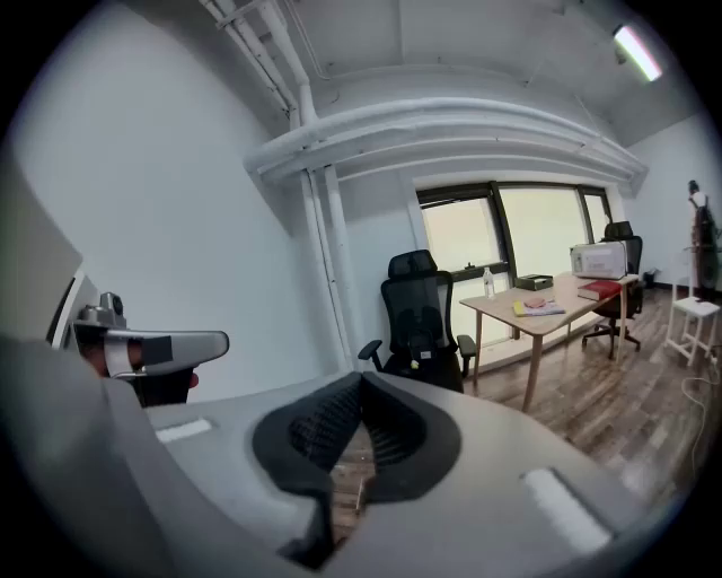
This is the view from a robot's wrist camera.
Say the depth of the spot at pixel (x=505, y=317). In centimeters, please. 72.9
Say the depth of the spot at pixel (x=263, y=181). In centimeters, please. 108.2
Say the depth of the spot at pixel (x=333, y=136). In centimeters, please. 94.1
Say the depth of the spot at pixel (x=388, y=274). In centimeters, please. 126.2
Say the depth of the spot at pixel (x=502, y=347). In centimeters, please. 148.7
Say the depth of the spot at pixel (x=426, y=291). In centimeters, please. 116.6
